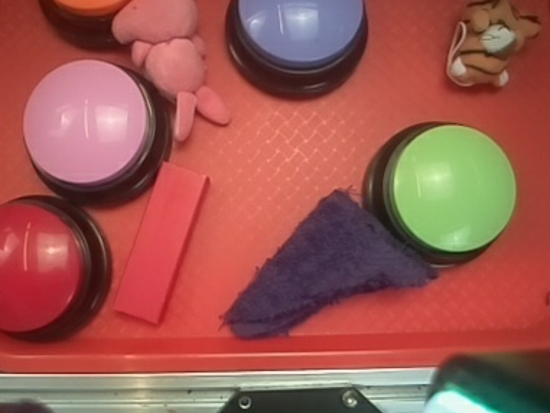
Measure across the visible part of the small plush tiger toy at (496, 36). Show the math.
True size ≈ 3.7 cm
Opposite edges: (463, 16), (517, 49)
Size in pixels = √((517 - 463)² + (49 - 16)²) = 63 px
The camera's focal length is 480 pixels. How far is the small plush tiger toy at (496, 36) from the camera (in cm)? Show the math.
Distance = focal length × true size / size in pixels = 480 × 3.7 / 63 = 28.2 cm
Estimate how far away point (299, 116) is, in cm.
29.2
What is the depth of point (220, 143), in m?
0.290
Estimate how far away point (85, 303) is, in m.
0.266
